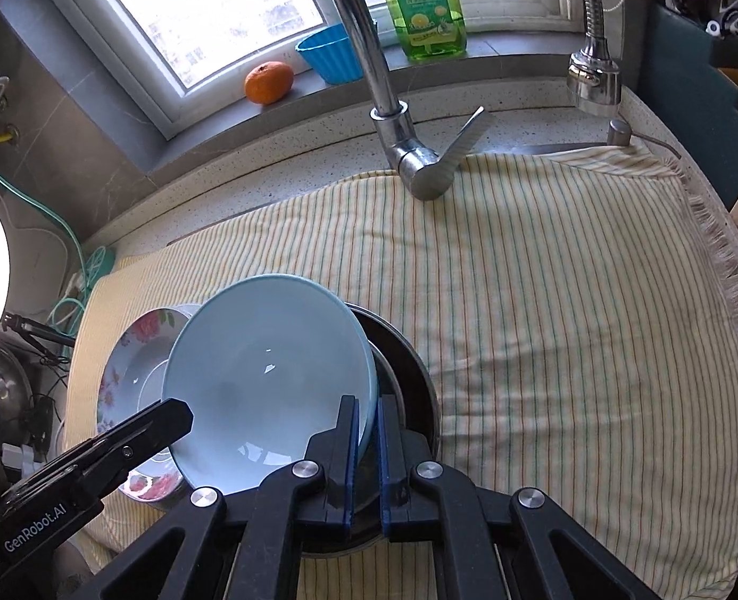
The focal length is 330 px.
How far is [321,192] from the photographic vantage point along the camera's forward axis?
344 millimetres

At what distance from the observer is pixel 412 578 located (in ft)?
0.53

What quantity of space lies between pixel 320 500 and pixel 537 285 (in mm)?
221

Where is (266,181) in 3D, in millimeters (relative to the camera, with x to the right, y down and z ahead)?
(-152, -179, 455)

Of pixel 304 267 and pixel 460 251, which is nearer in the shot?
pixel 460 251

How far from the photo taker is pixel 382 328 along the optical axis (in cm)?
16.9

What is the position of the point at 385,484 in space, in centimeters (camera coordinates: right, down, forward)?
(0.4, 4.6, 7.3)

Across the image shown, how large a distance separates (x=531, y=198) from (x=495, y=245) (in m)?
0.07

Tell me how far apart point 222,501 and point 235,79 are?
0.60 meters

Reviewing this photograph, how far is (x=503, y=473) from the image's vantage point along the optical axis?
0.589 ft

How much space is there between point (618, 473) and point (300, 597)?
9.82 inches

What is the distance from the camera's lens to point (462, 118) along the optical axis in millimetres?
395

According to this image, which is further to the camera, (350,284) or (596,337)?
(350,284)

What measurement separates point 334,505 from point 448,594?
35 millimetres

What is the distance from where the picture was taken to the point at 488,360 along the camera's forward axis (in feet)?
0.71

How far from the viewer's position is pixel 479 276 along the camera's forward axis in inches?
9.71

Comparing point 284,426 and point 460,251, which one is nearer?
point 284,426

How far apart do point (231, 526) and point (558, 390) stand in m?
0.21

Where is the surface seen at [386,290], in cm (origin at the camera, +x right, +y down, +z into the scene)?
(1.4, -0.8, 26.4)

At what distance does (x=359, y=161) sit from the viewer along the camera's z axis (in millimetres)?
409

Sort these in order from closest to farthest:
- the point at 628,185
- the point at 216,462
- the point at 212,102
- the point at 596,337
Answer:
the point at 216,462
the point at 596,337
the point at 628,185
the point at 212,102

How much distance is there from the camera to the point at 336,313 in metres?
0.14

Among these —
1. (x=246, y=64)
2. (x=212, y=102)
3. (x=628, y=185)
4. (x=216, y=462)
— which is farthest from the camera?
(x=212, y=102)
